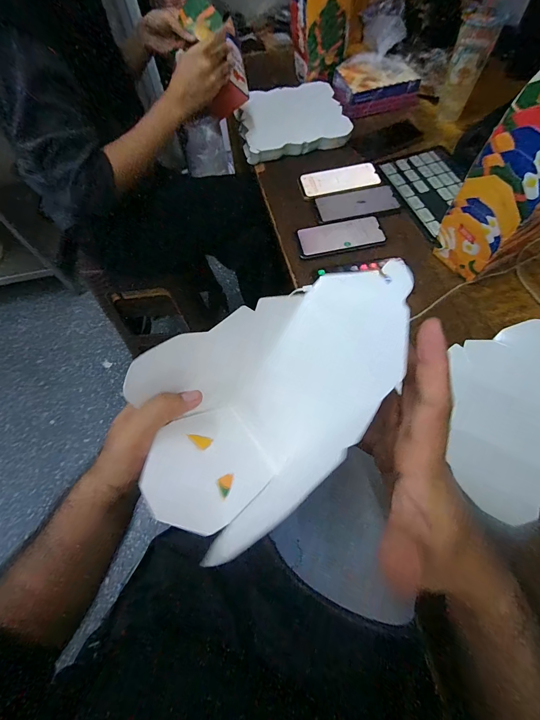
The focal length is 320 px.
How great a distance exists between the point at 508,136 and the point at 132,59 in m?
0.717

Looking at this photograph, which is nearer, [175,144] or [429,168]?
[429,168]

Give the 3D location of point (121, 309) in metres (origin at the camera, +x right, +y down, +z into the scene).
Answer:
(-0.445, -0.152, 0.944)

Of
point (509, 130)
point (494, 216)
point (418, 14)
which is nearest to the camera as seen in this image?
point (509, 130)

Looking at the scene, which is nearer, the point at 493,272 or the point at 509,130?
the point at 509,130

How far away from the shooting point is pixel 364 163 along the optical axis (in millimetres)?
689

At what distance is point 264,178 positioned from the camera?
72.0 centimetres

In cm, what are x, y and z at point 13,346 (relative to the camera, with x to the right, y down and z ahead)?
(-118.1, -6.0, 145.1)

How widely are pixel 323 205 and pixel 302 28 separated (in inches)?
17.76

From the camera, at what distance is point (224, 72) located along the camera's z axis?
0.585 metres

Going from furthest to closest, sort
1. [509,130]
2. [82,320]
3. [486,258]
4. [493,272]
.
[82,320], [493,272], [486,258], [509,130]

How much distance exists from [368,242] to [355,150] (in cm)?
30.8

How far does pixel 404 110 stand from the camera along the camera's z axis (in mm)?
757

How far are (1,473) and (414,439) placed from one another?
1.586m

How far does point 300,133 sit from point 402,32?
329 millimetres

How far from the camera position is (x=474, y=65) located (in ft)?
2.122

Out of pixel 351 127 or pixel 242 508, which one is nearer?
pixel 242 508

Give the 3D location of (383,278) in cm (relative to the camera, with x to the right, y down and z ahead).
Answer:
(7.4, -5.3, 20.6)

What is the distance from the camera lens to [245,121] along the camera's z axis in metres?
0.738

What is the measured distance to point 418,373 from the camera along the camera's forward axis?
196 mm

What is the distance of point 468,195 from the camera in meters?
0.450

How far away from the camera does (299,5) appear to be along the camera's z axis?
0.697m

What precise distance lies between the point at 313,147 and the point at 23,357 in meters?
1.500
